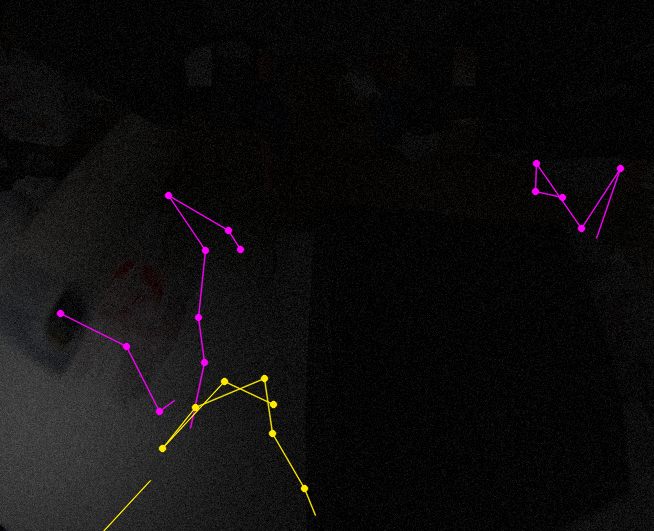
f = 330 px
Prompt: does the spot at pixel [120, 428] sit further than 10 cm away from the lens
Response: yes

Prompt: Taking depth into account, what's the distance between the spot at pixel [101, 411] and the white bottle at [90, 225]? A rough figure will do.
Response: about 16 cm

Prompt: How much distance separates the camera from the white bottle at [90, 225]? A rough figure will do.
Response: about 15 cm

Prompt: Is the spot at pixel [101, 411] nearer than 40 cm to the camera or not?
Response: yes

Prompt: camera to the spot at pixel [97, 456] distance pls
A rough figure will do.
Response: about 18 cm

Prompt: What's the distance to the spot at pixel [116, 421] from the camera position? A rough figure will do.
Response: about 21 cm

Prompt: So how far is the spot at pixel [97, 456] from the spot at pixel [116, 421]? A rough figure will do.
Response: about 4 cm

